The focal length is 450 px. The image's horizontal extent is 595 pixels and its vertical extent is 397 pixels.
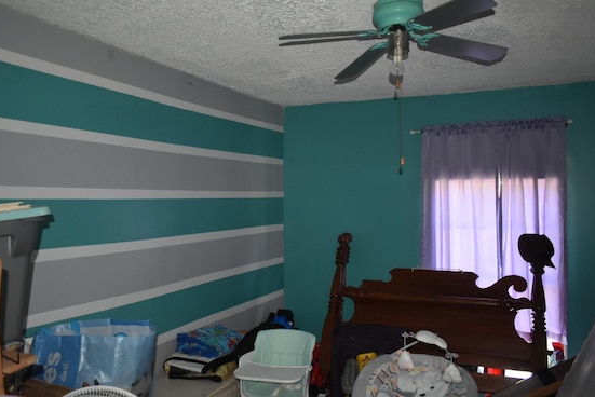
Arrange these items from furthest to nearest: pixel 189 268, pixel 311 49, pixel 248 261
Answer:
pixel 248 261
pixel 189 268
pixel 311 49

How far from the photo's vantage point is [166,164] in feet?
9.11

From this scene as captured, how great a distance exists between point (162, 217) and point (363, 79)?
1.65 meters

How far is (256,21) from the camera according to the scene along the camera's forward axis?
2.01 metres

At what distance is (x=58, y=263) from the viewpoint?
6.82 feet

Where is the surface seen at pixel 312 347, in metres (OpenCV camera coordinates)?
(0.10, 0.96, 2.86)

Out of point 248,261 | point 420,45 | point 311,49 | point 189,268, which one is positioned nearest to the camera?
point 420,45

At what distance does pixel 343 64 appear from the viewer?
2.70 metres

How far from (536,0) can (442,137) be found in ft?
5.69

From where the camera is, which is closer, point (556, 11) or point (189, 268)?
point (556, 11)

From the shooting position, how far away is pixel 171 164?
111 inches

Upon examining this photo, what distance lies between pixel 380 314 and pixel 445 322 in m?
0.46

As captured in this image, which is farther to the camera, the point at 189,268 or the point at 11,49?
the point at 189,268

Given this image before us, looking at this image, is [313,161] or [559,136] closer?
[559,136]

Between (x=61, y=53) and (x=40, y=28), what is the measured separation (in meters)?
0.13

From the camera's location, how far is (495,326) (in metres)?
3.12

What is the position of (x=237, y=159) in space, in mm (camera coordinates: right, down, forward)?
(-473, -308, 3465)

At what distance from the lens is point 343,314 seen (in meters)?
3.80

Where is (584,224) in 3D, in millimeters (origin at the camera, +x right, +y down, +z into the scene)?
(2049, 188, 3232)

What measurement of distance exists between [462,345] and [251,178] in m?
2.01

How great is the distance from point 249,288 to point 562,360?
224 cm

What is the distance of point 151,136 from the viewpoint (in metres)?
2.66

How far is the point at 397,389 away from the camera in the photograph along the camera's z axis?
204cm
